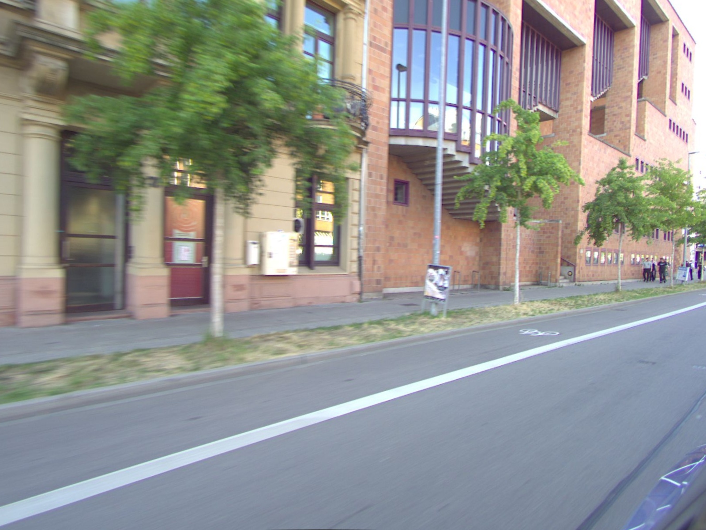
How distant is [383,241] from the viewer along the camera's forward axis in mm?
15193

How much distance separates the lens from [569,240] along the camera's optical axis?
2537 centimetres

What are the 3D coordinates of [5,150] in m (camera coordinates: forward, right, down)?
(6.98, -5.86, -1.85)

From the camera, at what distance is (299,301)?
37.3 feet

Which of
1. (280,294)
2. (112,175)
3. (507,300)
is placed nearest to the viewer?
(112,175)

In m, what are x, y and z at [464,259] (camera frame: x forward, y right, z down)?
(19.02, 4.73, -0.24)

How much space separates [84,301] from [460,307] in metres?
9.18

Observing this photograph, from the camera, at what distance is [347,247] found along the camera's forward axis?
12.7 meters

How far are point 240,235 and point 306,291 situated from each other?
2535 mm

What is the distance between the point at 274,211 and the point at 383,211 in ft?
14.1

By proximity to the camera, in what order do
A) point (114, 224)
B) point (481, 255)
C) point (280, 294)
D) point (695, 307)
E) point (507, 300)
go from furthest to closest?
point (481, 255) > point (695, 307) > point (507, 300) > point (280, 294) > point (114, 224)

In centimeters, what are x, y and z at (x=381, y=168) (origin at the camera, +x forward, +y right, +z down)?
(1377, 89, -290)

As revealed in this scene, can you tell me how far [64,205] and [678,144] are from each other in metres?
45.7

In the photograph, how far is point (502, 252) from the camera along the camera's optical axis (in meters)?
19.2

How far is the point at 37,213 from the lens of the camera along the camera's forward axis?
7.20 m

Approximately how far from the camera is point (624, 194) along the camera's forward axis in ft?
63.2

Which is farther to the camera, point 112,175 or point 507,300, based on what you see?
point 507,300

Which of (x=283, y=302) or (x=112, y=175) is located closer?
(x=112, y=175)

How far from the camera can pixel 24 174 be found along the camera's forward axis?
7.21 m

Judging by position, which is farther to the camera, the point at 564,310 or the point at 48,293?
the point at 564,310

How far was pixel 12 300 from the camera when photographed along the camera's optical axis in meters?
7.07

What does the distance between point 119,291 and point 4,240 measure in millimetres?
2258

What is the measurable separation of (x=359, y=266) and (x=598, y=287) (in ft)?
49.2
